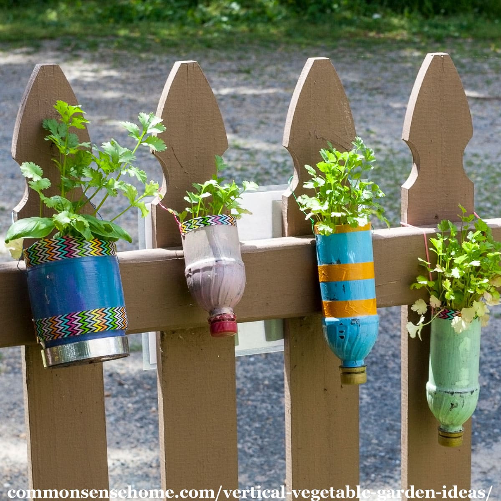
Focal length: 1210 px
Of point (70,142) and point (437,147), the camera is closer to point (70,142).
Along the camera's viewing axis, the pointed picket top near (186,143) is 1.46 metres out.
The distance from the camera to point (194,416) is 1.50 metres.
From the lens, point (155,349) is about 1.50 metres away.
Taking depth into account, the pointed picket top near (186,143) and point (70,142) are 0.17 metres apart.
